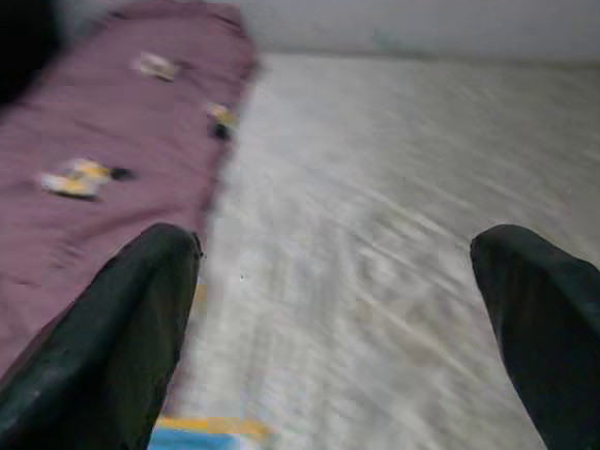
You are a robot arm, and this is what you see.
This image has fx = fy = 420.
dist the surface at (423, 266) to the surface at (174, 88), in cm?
69.8 centimeters
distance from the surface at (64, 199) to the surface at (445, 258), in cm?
57.5 centimeters
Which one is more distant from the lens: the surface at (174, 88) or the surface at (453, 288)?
the surface at (174, 88)
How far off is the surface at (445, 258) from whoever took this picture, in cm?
60.0 centimeters
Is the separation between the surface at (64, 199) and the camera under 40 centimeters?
no
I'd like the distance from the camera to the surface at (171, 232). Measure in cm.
9.0 centimeters
